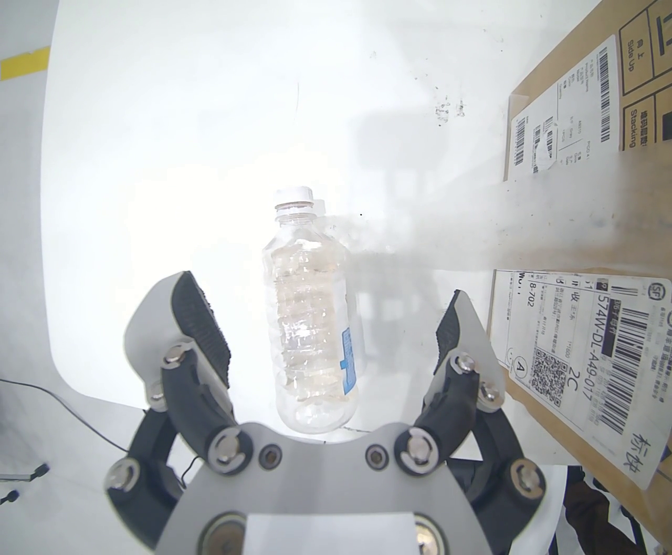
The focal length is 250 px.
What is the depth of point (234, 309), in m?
0.243
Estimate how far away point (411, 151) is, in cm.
20.7
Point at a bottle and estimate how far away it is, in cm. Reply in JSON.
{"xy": [304, 263], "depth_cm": 17.3}
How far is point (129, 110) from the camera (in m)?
0.226
